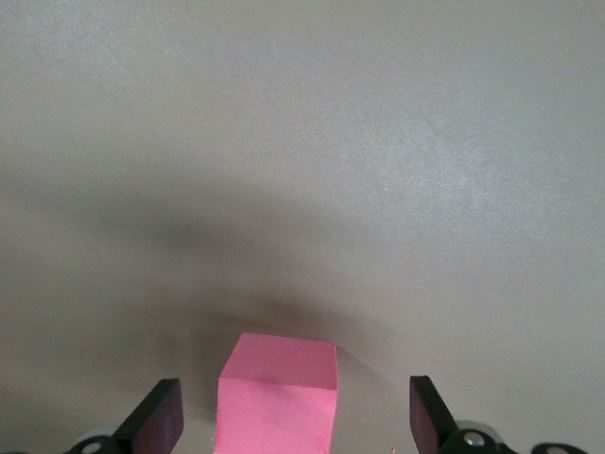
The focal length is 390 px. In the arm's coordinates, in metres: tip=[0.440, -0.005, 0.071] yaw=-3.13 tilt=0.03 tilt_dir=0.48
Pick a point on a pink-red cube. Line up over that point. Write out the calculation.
Pink-red cube: pixel (275, 405)
Where the gripper would land: (306, 322)
Gap right in the picture: about -0.012 m
Gap up in the picture: about -0.020 m
Picture right, in the arm's axes = (cos(yaw), sin(yaw)) = (cos(-3.13), sin(-3.13)) = (-1.000, -0.012)
Picture up, in the arm's axes = (-sin(yaw), cos(yaw)) = (0.012, -1.000)
Move = gap right * picture right + gap up * picture up = -0.012 * (-1.000, -0.012) + (-0.020) * (0.012, -1.000) = (0.012, 0.020) m
New position = tip + move = (0.440, -0.005) + (0.012, 0.020) = (0.452, 0.015) m
Length of the move = sqrt(0.012^2 + 0.020^2) = 0.023 m
Lined up to begin with (within 0.02 m)? 0.023 >= 0.02, so no
